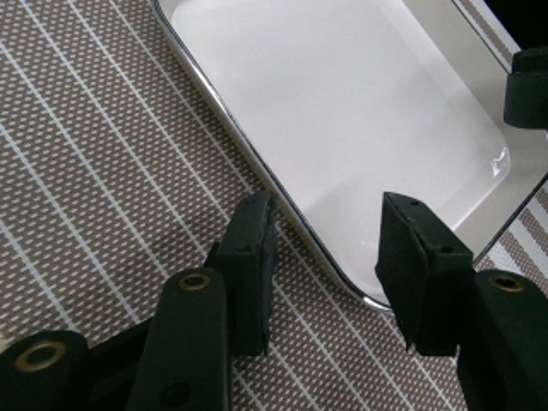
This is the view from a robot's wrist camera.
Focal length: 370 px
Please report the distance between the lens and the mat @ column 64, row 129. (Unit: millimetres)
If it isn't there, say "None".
about 114mm
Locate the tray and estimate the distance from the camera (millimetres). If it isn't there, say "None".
column 346, row 112, 158mm
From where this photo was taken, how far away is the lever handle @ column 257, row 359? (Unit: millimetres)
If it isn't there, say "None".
None
